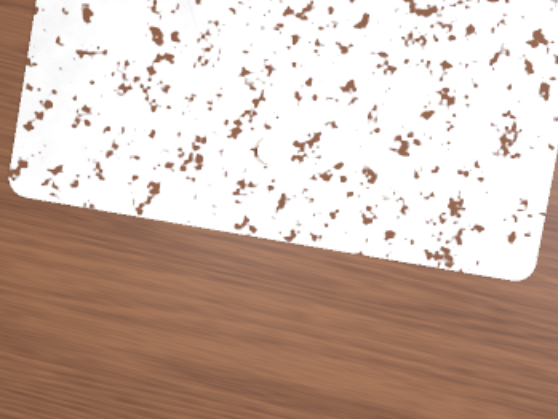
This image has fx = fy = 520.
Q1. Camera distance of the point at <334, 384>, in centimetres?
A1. 39.9cm

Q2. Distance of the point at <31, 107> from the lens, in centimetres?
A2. 37.8cm

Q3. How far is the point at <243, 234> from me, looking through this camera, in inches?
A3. 15.4in

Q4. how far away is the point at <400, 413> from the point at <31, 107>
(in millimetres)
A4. 364mm

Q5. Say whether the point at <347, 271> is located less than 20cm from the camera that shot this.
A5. no

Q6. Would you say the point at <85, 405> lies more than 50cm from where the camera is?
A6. no

